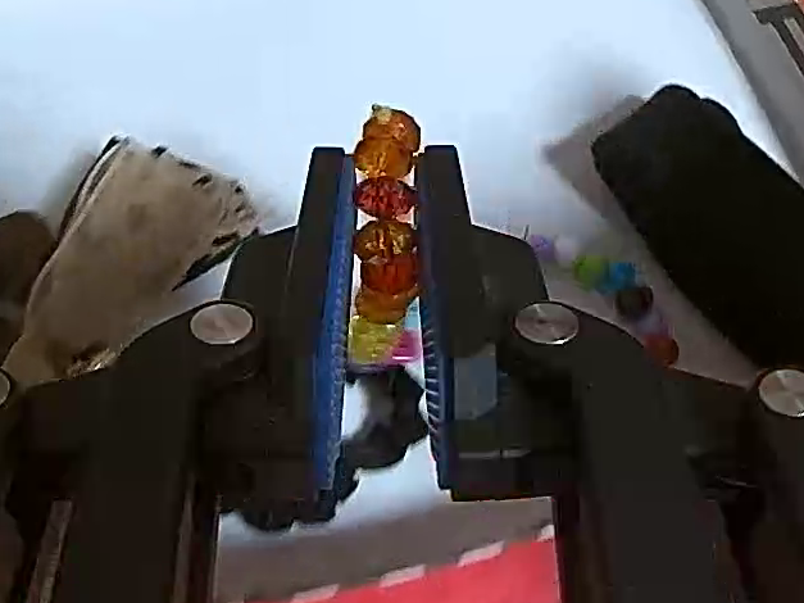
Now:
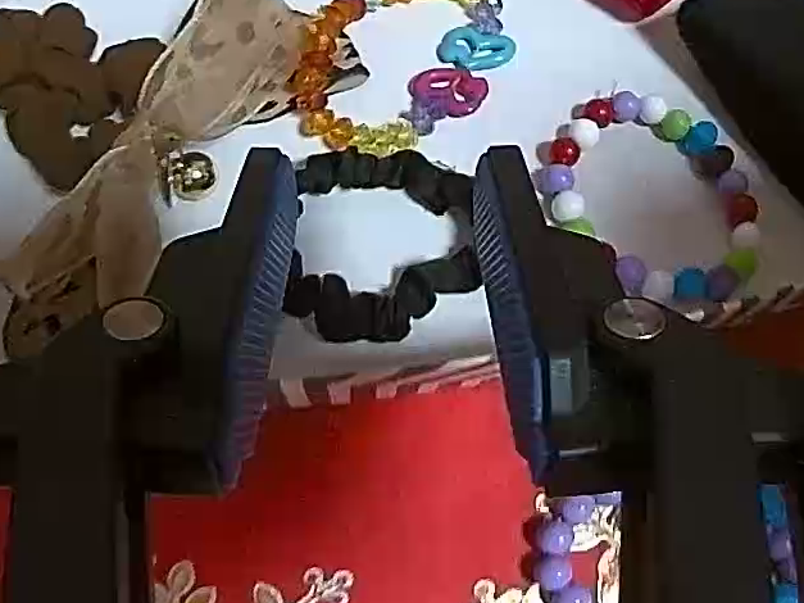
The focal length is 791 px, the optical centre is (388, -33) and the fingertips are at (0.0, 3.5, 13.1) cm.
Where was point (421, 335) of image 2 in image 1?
[348, 515]
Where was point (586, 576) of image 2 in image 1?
out of view
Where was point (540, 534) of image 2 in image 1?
out of view
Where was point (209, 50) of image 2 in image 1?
[98, 245]
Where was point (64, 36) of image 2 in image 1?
out of view
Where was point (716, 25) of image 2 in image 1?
[630, 147]
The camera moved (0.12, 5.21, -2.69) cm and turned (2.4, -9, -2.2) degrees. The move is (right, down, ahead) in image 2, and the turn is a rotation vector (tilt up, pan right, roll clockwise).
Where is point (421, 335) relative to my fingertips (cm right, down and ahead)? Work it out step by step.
In image 1: (348, 515)
Lens distortion: too large to triangulate
Estimated depth ≈ 19.0 cm
Right of the camera ≈ 0.8 cm
Down from the camera ≈ 9.6 cm
From the fingertips = (right, down, depth) − fingertips = (0.8, 9.6, 19.0) − (0.0, 3.5, 13.1) = (0.8, 6.1, 5.9) cm
Between the fingers? no
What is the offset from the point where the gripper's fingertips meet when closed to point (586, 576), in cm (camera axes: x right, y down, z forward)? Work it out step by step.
In image 1: out of view, so can't triangulate
Estimated depth ≈ 14.5 cm
Right of the camera ≈ 4.8 cm
Down from the camera ≈ 14.7 cm
From the fingertips = (right, down, depth) − fingertips = (4.8, 14.7, 14.5) − (0.0, 3.5, 13.1) = (4.8, 11.2, 1.4) cm
Between the fingers? no
